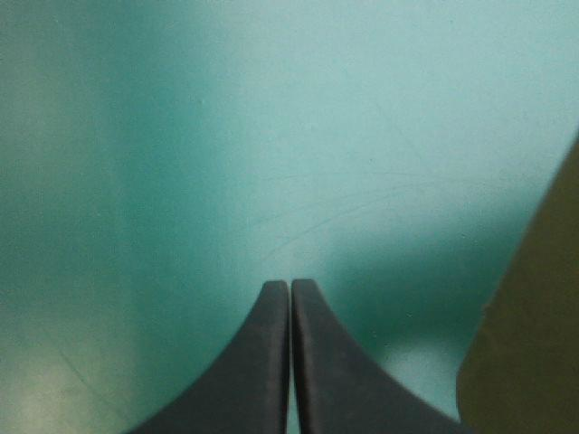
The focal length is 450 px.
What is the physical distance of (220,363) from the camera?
79mm

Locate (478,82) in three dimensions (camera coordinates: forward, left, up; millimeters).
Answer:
(379, -162, 94)

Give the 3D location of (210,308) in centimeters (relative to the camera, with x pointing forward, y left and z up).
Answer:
(30.7, 5.2, -7.8)

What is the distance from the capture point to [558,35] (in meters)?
0.40

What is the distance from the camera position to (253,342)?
85 mm

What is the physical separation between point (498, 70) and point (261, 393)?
0.39m

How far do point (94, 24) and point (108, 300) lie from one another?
21.1 centimetres

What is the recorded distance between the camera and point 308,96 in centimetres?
35.8

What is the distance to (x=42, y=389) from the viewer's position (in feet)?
0.93

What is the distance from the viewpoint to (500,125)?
1.219 feet

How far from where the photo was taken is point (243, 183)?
333 mm

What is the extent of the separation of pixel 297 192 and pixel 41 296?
0.19 metres

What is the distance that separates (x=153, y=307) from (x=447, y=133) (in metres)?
0.26

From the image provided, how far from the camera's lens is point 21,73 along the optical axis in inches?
13.10

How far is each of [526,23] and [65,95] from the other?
1.275ft

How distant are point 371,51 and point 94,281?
27.7 cm

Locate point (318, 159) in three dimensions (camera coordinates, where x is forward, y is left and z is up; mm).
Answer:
(346, -26, 27)

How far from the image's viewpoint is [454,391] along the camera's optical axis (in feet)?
1.03
